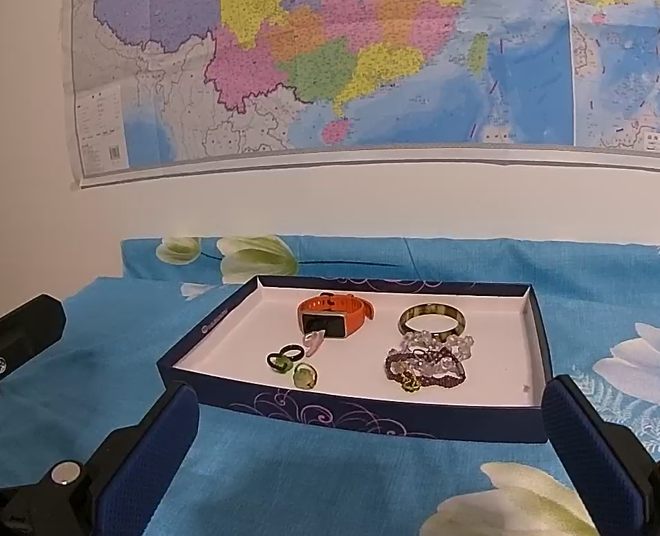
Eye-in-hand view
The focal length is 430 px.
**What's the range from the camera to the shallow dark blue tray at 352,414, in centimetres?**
Roughly 26.8 cm.

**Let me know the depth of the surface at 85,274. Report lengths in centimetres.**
Depth: 75.5 cm.

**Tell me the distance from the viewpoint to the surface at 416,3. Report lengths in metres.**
Its depth is about 0.400 m.

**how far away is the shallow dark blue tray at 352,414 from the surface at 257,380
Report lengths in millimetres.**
I'd say 104 mm.

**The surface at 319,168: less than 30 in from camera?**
Yes.

